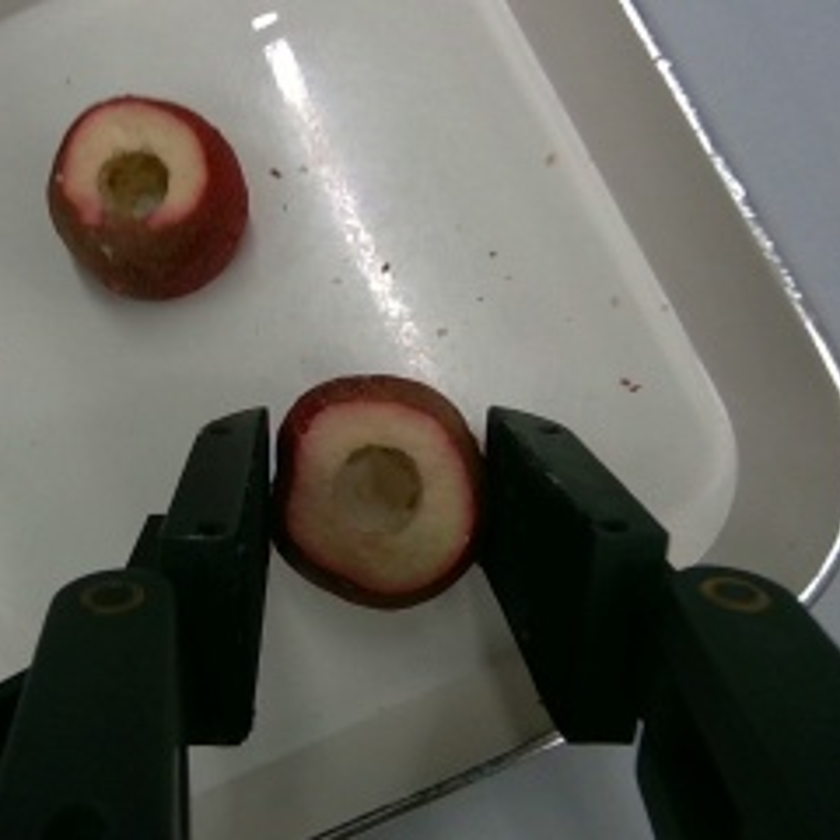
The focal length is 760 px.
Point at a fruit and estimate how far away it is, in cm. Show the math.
Location: (148, 190)
Opposite edges: (73, 122), (219, 268)
Apparent span = √((219 − 73)² + (268 − 122)²) = 206 px
Real span ≈ 2.9 cm
Distance = focal length × real span ÷ apparent span = 760 × 2.9 ÷ 206 = 10.7 cm
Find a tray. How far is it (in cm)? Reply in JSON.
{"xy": [509, 250], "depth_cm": 12.2}
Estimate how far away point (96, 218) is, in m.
0.109
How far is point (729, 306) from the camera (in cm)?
10.9
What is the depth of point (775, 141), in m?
0.123
